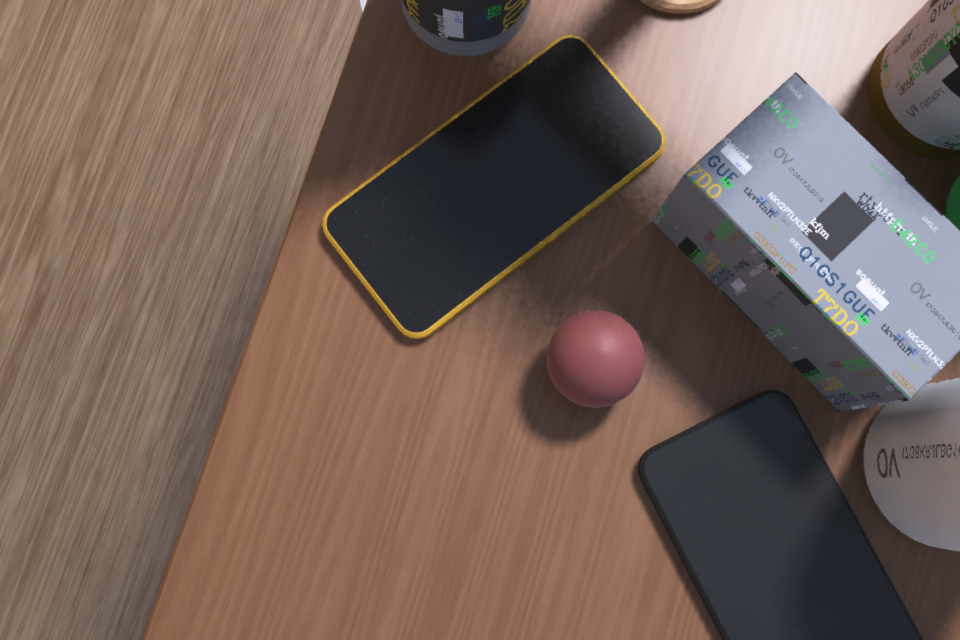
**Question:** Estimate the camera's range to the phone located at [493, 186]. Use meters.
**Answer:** It's 0.429 m away.

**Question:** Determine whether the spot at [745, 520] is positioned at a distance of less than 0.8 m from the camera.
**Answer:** Yes.

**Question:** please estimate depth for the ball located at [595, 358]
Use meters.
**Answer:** The depth is 0.382 m.

